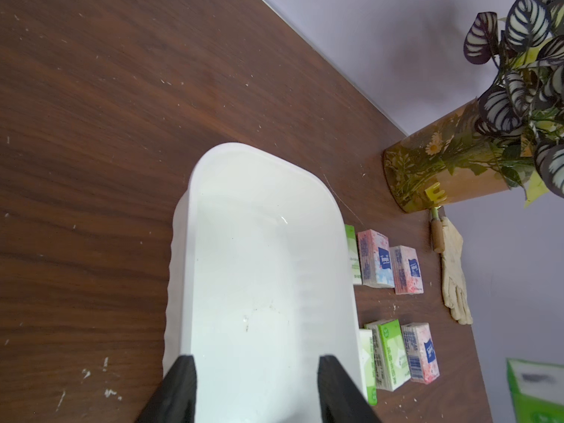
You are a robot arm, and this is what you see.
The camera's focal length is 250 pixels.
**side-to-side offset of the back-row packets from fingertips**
15.2 centimeters to the right.

